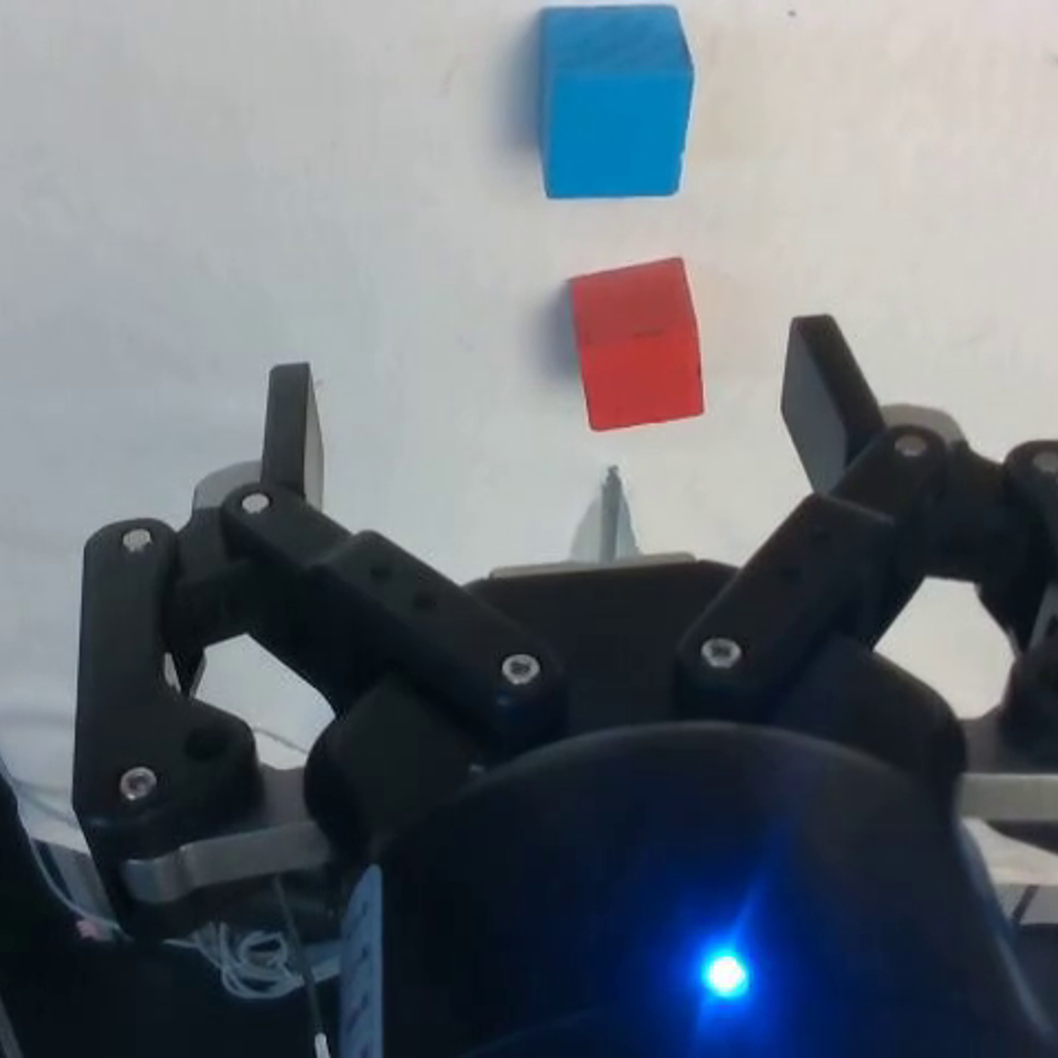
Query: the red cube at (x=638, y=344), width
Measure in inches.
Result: My estimate is 1.9 inches.
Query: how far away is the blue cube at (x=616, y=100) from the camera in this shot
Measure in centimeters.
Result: Close to 46.9 centimeters.
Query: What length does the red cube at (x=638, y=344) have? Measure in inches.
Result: I'd put the red cube at (x=638, y=344) at 2.6 inches.
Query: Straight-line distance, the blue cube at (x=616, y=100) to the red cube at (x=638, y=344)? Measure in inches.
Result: Somewhere around 4.3 inches.
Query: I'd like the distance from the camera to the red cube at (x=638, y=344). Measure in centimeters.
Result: That's 54.8 centimeters.
